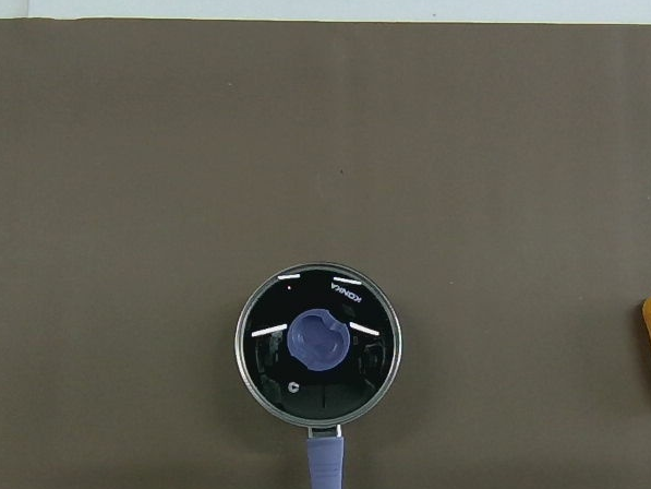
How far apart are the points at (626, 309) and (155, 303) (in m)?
0.558
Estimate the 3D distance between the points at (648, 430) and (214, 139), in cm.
61.6
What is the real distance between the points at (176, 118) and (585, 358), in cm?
56.9
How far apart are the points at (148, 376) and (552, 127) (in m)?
0.572
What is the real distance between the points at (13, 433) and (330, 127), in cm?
51.6
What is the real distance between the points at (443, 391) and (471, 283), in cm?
13.2
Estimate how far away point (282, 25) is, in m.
0.932
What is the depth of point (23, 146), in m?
0.898
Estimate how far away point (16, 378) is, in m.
0.857
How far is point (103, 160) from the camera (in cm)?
90.1
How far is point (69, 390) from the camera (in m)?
0.861
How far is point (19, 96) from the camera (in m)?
0.914
